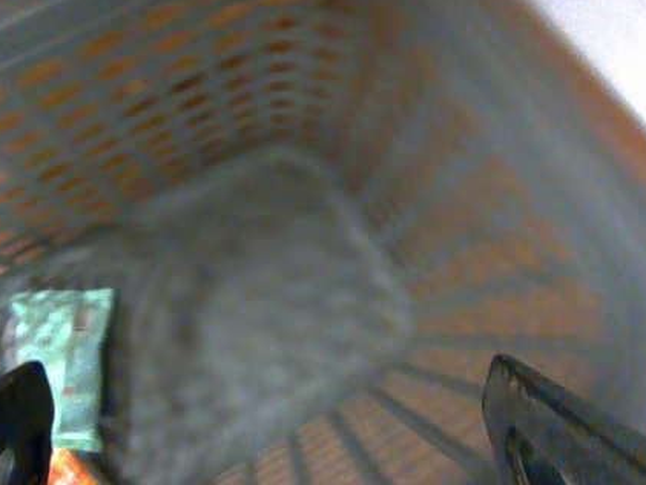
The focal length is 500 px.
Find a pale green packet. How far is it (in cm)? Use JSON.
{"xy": [63, 316], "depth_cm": 42.8}
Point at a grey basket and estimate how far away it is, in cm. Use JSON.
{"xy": [272, 94], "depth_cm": 38.3}
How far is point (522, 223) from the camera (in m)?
0.239
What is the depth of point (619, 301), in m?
0.194
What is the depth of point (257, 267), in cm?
44.0
